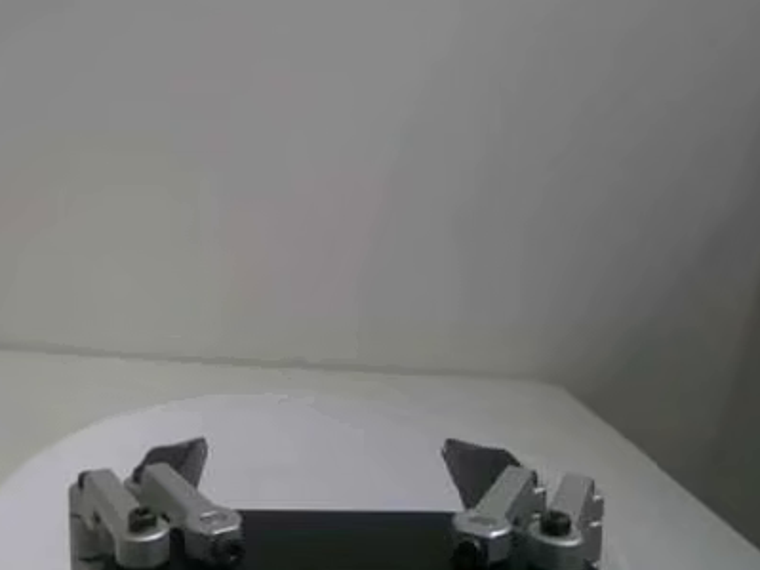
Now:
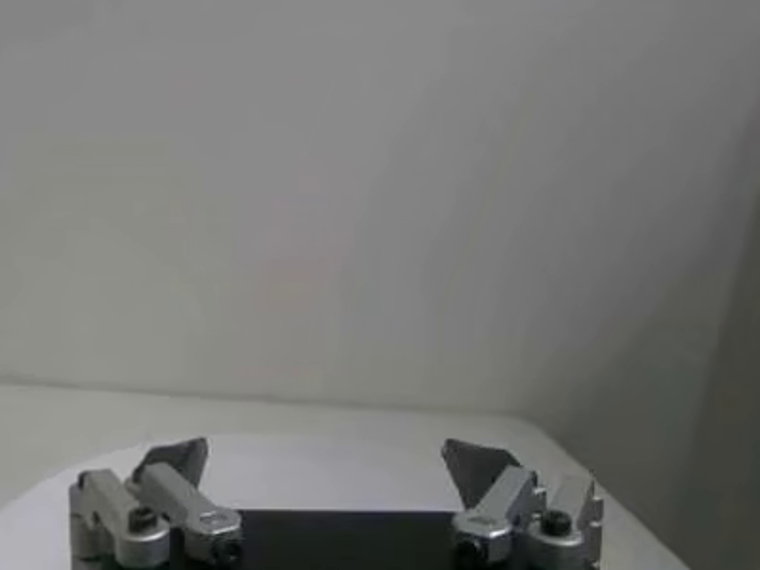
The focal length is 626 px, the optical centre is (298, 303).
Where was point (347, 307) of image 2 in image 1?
[369, 269]
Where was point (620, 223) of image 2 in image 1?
[648, 178]
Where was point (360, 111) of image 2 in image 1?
[379, 68]
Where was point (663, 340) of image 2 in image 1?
[694, 297]
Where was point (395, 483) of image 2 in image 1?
[420, 439]
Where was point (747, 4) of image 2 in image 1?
out of view
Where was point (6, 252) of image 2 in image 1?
[28, 221]
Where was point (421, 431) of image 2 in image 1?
[446, 392]
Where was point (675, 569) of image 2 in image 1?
[708, 518]
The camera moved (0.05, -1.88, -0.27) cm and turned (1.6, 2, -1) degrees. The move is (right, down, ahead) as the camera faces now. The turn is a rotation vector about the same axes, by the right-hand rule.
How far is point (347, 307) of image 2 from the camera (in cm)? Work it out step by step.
Match in image 1: (369, 269)
Lens distortion: small
Without the rotation = (369, 269) rotated by (-1.6, -2, 1) degrees = (347, 288)
Parallax in y = 288 − 307 = -19 px
Pixels from centre = 288 − 303 = -15 px
Depth = (focal length × move down − pixels from centre × move ahead) ÷ parallax = (626 × (-1.88) − (-15) × (-0.27)) ÷ (-19) = (-1176.88 − 4.05) ÷ (-19) = -1180.93 ÷ (-19) = 62.2 cm
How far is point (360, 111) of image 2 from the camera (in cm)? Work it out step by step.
Match in image 1: (379, 68)
Lens distortion: small
Without the rotation = (379, 68) rotated by (-1.6, -2, 1) degrees = (360, 90)
Parallax in y = 90 − 111 = -21 px
Pixels from centre = 90 − 303 = -213 px
Depth = (focal length × move down − pixels from centre × move ahead) ÷ parallax = (626 × (-1.88) − (-213) × (-0.27)) ÷ (-21) = (-1176.88 − 57.51) ÷ (-21) = -1234.39 ÷ (-21) = 58.8 cm
